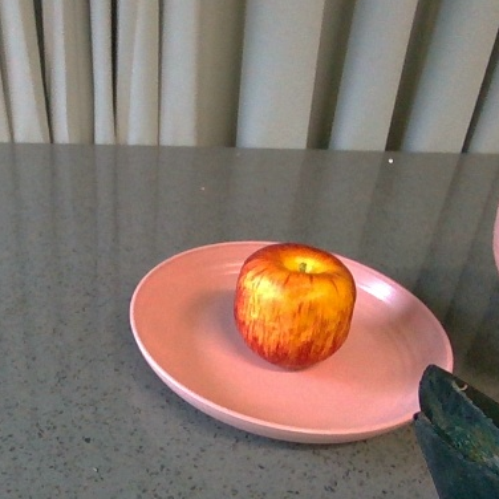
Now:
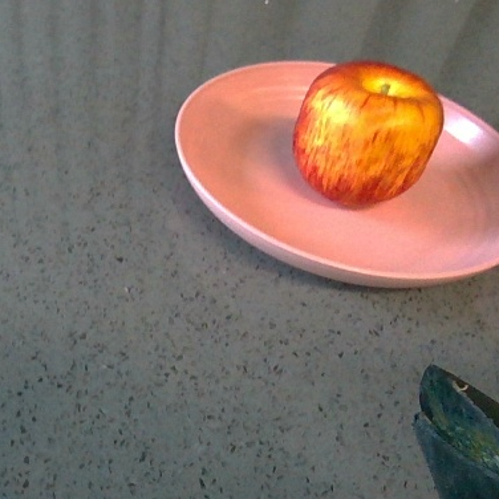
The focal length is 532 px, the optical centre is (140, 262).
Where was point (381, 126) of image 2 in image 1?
[303, 299]
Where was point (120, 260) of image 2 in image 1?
[87, 441]
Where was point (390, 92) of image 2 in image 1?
[307, 269]
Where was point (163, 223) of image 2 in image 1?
[126, 400]
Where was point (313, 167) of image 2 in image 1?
[254, 337]
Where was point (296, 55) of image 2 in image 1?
[232, 232]
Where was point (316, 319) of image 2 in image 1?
[274, 481]
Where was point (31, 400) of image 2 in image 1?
out of view
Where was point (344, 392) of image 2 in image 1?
out of view
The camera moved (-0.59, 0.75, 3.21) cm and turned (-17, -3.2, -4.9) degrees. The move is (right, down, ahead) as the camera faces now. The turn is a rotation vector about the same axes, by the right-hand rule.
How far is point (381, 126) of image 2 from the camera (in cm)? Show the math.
Same point in image 1: (303, 299)
Lens distortion: small
Corrected for the turn = (303, 299) rotated by (17, 3.2, 4.9) degrees = (343, 154)
Disparity in x = 343 - 381 = -38 px
Pixels from centre = 343 - 140 = 203 px
Depth = (focal length * move right - pixels from centre * move ahead) / disparity = (532 * (-0.59) - 203 * 3.21) / (-38) = (-313.88 - 651.63) / (-38) = -965.51 / (-38) = 25.4 cm
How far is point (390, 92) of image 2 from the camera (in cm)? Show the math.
Same point in image 1: (307, 269)
Lens distortion: small
Corrected for the turn = (307, 269) rotated by (17, 3.2, 4.9) degrees = (353, 122)
Disparity in x = 353 - 390 = -37 px
Pixels from centre = 353 - 140 = 213 px
Depth = (focal length * move right - pixels from centre * move ahead) / disparity = (532 * (-0.59) - 213 * 3.21) / (-37) = (-313.88 - 683.73) / (-37) = -997.61 / (-37) = 27.0 cm
